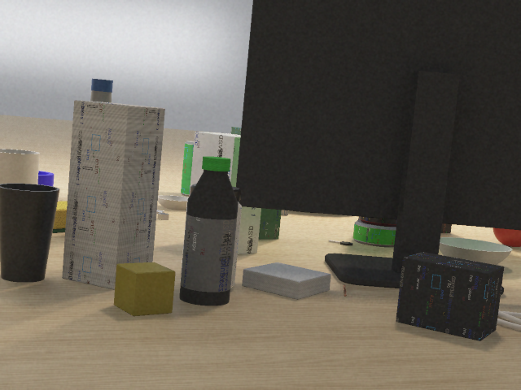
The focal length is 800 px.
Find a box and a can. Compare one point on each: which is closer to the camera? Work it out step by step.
Box: at (286, 280), depth ≈ 91.6 cm
Can: at (374, 235), depth ≈ 133.9 cm
Comparison: 91.6 < 133.9
Closer: box
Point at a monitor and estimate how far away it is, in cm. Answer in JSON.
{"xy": [385, 118], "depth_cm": 107.7}
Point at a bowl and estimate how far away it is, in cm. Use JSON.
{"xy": [473, 253], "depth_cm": 119.5}
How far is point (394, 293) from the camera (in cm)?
99.0
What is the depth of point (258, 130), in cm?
106.7
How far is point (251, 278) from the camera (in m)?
0.943
